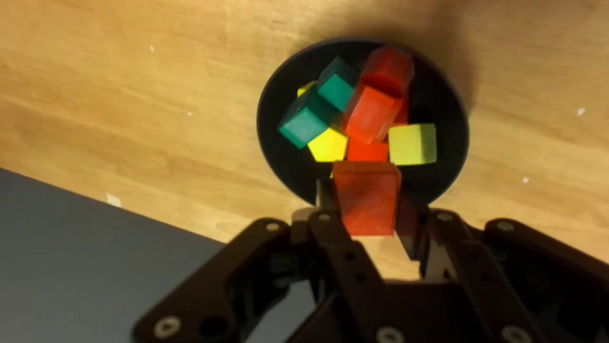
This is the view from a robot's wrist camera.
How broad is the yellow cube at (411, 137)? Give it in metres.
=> A grasp on the yellow cube at (411, 137) requires a jaw opening of about 0.039 metres.
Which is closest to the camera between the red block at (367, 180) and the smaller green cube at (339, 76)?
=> Comparing the red block at (367, 180) and the smaller green cube at (339, 76), the smaller distance from the camera belongs to the red block.
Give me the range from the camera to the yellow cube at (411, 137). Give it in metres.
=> From where the picture was taken, the yellow cube at (411, 137) is about 0.294 metres away.
